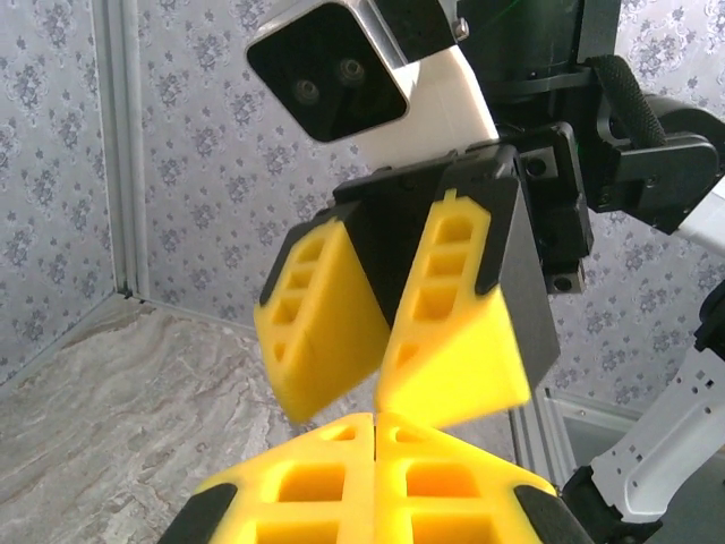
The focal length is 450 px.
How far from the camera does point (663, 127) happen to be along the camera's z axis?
0.690 feet

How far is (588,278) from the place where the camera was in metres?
0.703

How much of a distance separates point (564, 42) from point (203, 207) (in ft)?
2.198

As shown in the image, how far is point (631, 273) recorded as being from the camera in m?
0.689

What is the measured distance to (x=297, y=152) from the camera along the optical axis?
26.82 inches

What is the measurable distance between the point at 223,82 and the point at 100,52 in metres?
0.170

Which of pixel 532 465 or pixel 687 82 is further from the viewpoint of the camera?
pixel 532 465

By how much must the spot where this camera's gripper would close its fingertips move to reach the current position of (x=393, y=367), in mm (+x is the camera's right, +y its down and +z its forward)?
(5, -13, 12)

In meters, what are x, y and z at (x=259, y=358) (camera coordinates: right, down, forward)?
(-0.177, 0.141, 0.730)

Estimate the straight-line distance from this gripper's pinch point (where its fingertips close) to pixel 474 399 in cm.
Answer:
2.8

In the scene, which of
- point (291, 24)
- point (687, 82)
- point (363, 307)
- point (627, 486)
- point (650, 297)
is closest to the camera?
point (291, 24)

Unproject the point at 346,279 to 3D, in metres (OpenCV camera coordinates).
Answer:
(-0.007, 0.002, 0.149)

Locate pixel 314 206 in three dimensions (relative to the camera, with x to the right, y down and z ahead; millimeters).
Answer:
(-87, -107, 722)

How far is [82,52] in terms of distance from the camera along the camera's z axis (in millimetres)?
592

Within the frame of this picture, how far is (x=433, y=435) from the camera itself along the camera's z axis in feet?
0.259

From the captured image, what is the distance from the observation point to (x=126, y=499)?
0.498 metres

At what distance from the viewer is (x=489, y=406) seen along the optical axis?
0.109 metres

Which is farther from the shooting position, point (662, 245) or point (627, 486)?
point (662, 245)

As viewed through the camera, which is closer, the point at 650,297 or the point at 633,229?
the point at 633,229

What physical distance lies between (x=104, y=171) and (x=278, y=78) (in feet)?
2.270

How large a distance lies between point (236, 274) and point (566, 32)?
710 millimetres

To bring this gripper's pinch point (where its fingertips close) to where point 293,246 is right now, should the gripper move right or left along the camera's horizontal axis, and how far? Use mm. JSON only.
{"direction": "left", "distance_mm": 27}

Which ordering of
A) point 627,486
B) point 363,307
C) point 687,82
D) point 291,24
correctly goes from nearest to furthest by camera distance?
1. point 291,24
2. point 363,307
3. point 627,486
4. point 687,82

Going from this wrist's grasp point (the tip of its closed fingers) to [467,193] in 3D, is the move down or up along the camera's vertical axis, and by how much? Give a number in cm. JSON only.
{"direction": "up", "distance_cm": 5.8}

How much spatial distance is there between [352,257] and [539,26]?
12.6cm

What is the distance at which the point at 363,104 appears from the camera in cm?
14.1

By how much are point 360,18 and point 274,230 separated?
65.5 cm
